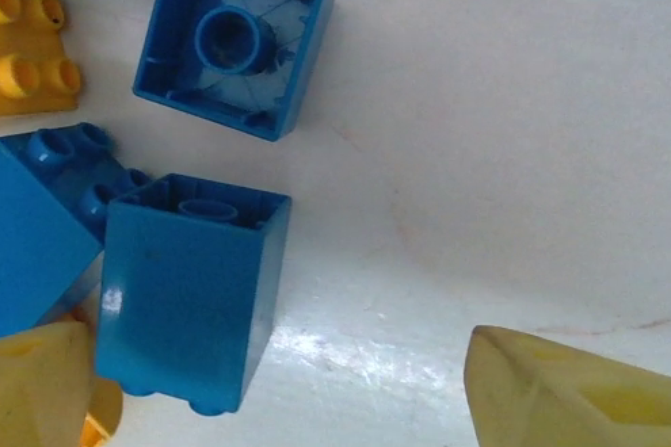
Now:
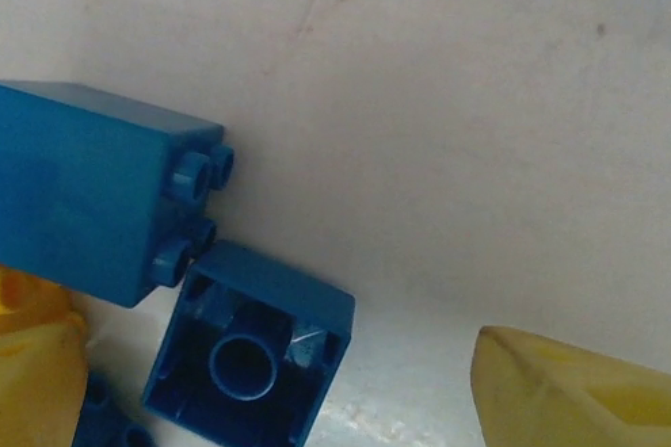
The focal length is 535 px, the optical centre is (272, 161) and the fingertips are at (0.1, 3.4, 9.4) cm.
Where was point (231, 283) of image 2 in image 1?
out of view
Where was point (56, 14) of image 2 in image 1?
out of view
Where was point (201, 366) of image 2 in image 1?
[188, 50]
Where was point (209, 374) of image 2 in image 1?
[195, 51]
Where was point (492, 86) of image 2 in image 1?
out of view
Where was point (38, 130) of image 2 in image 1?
out of view
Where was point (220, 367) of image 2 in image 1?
[205, 44]
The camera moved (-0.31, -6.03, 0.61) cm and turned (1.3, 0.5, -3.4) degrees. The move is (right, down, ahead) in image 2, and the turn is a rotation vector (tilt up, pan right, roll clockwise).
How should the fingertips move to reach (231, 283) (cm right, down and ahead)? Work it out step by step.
In image 1: out of view, so can't triangulate
Estimated depth ~ 9.6 cm
Right of the camera = (x - centre x) * depth / focal length = (231 - 272) * 9.6 / 535 = -0.7 cm
Down from the camera = (y - centre y) * depth / focal length = (283 - 161) * 9.6 / 535 = 2.2 cm
Offset = (right, down, depth) - fingertips = (-0.7, 2.2, 9.6) - (0.1, 3.4, 9.4) = (-0.8, -1.2, 0.2) cm
If I closed now, would that point be between the fingertips? maybe
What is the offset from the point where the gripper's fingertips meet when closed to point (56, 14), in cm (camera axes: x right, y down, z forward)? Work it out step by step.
In image 1: out of view, so can't triangulate
Estimated depth ~ 12.2 cm
Right of the camera = (x - centre x) * depth / focal length = (56 - 272) * 12.2 / 535 = -4.9 cm
Down from the camera = (y - centre y) * depth / focal length = (14 - 161) * 12.2 / 535 = -3.4 cm
Offset = (right, down, depth) - fingertips = (-4.9, -3.4, 12.2) - (0.1, 3.4, 9.4) = (-5.0, -6.8, 2.8) cm
If I closed now, would that point be between the fingertips? no
